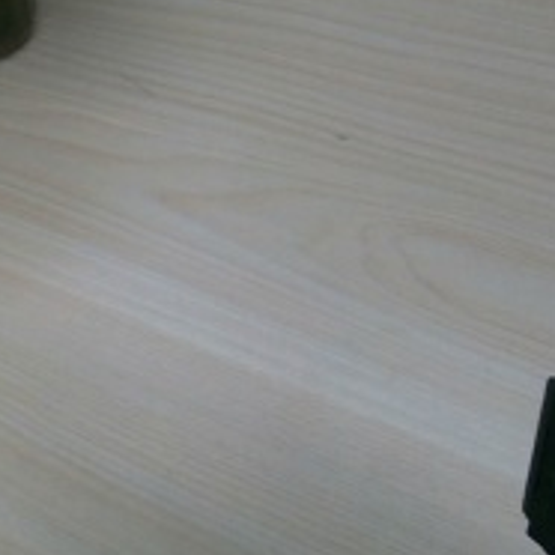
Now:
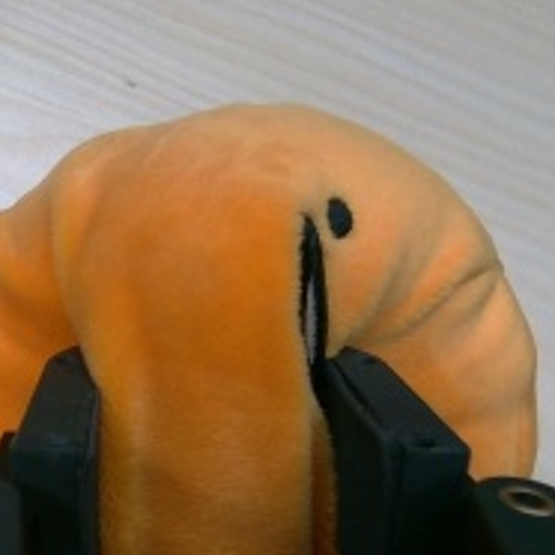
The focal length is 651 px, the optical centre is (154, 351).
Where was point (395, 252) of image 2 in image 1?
moved
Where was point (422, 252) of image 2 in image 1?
moved
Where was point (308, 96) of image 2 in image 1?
[524, 131]
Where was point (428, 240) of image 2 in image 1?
moved
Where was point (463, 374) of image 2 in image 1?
out of view
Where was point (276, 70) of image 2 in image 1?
[484, 110]
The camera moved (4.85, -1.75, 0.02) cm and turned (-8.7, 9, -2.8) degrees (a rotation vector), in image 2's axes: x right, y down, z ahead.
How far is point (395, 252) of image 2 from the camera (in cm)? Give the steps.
Same point in image 1: it moved, so can't triangulate
Estimated depth ~ 10.0 cm
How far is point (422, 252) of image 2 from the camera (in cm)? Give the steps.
Same point in image 1: it moved, so can't triangulate
Estimated depth ~ 10.6 cm
